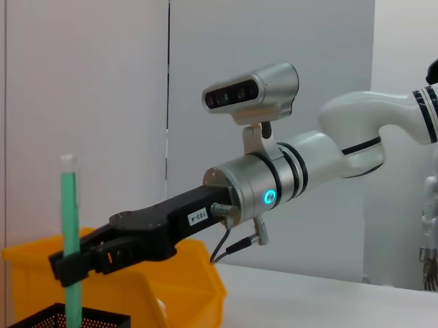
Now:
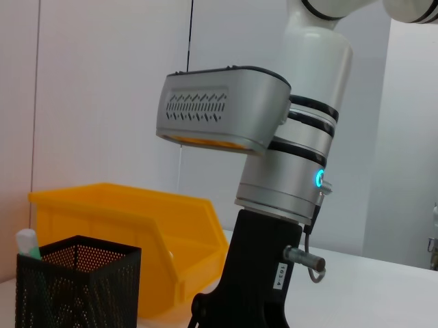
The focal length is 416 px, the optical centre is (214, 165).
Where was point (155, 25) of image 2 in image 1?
[132, 55]
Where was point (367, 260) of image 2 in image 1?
[370, 288]
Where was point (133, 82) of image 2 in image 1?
[112, 116]
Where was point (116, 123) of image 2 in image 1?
[96, 160]
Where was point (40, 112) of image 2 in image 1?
[12, 158]
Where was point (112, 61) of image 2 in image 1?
[88, 96]
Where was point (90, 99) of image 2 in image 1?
[66, 138]
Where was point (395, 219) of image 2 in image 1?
[384, 230]
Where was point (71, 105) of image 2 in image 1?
[46, 147]
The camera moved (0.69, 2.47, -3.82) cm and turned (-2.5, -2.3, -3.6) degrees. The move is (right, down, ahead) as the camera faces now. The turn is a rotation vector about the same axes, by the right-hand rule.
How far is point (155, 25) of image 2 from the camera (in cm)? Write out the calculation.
Match in image 1: (132, 55)
Lens distortion: small
With the camera's turn undone = (132, 55) rotated by (2.5, 2.3, 3.6) degrees = (156, 32)
Parallax in y = 32 - 25 = 7 px, too small to triangulate
Estimated depth ≈ 78.8 cm
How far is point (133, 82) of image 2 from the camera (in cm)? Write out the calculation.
Match in image 1: (112, 116)
Lens distortion: small
With the camera's turn undone = (112, 116) rotated by (2.5, 2.3, 3.6) degrees = (133, 92)
Parallax in y = 92 - 82 = 10 px
Pixels from centre = 92 - 165 = -73 px
Depth = (focal length · move down - pixels from centre · move ahead) / parallax = (416 · 2.47 - (-73) · (-3.82)) / 10 = (1027.52 - 278.86) / 10 = 748.66 / 10 = 74.9 cm
